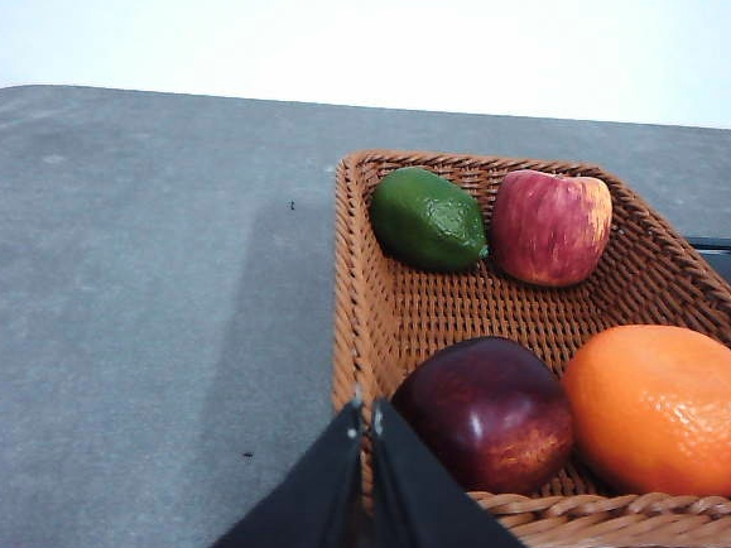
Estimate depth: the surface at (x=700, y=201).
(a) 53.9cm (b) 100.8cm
a

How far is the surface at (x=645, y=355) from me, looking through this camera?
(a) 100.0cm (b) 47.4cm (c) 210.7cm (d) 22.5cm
d

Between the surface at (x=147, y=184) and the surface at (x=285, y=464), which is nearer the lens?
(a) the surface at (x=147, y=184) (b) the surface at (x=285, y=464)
b

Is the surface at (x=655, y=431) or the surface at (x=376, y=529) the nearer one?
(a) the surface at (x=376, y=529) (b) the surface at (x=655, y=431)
a

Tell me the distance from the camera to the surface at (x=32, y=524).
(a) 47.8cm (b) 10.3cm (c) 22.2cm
c

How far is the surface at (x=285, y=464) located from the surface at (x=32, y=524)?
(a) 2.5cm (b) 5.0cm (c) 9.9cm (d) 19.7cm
c

